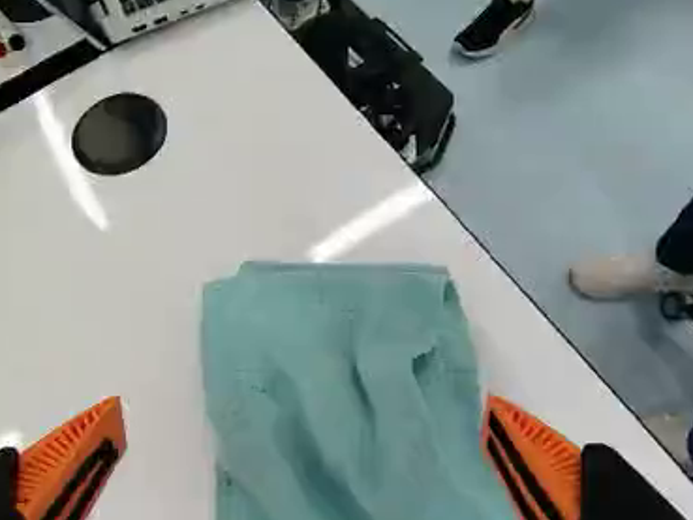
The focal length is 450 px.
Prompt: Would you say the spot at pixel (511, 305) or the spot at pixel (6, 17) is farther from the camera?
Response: spot at pixel (6, 17)

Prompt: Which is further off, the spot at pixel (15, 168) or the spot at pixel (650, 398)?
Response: spot at pixel (650, 398)

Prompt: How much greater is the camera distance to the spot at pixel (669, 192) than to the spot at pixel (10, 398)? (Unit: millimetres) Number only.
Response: 998

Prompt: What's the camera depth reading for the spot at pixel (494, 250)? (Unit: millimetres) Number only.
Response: 1224

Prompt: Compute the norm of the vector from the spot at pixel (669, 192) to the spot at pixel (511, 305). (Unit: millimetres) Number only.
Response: 1220

